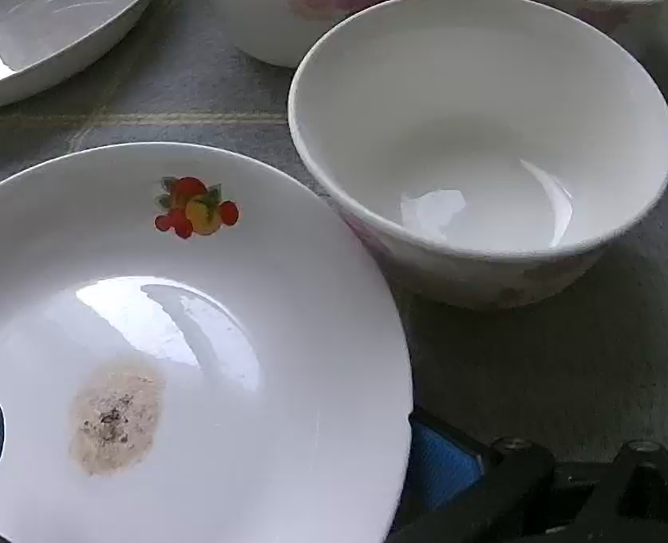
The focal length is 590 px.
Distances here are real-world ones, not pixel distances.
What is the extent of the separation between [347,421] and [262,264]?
0.057 m

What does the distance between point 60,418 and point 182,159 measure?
0.296 feet

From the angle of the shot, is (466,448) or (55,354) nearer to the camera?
(466,448)

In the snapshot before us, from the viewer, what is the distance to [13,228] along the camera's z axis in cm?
18.4

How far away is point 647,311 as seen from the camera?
6.74 inches

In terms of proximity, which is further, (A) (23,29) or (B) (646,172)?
(A) (23,29)

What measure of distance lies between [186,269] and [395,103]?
0.088 meters

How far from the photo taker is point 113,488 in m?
0.147

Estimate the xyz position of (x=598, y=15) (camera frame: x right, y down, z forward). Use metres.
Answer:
(0.100, -0.089, 0.186)

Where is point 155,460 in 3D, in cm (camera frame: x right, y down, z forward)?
(-4.8, 5.2, 15.2)

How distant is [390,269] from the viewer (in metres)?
0.156

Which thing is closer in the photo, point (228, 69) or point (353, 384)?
point (353, 384)

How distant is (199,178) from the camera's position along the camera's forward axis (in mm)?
182

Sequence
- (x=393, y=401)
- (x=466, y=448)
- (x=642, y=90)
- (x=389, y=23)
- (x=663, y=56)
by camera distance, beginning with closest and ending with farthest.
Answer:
(x=466, y=448) < (x=393, y=401) < (x=642, y=90) < (x=389, y=23) < (x=663, y=56)

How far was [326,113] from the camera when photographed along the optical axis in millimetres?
170

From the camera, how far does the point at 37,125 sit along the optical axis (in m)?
0.253

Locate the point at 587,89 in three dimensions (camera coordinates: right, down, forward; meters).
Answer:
(0.084, -0.056, 0.172)

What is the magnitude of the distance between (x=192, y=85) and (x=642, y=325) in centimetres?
21.0

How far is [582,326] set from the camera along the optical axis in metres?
0.170

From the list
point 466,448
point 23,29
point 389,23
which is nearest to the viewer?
point 466,448

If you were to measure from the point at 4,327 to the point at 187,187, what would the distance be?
0.265ft

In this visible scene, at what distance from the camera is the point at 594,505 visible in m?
0.074

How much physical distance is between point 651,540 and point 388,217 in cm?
13.9
